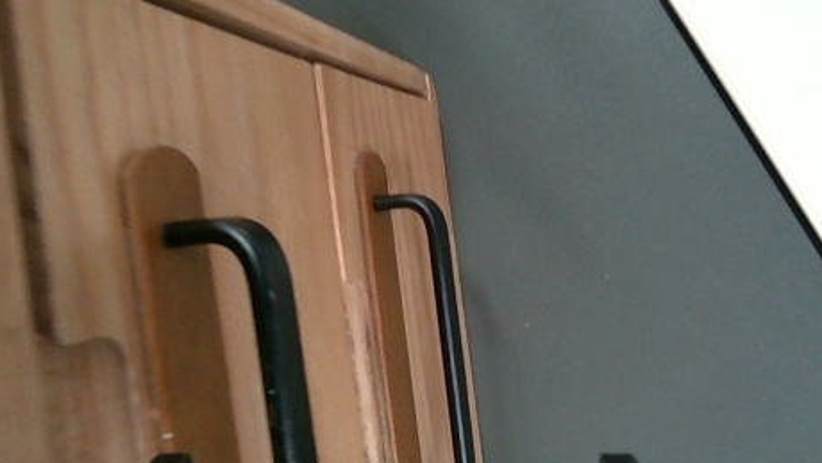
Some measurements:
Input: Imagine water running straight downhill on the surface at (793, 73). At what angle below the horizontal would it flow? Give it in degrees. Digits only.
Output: 1
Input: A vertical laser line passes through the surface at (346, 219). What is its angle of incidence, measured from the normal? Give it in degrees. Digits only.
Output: 89
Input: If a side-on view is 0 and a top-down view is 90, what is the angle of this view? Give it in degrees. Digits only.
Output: 69
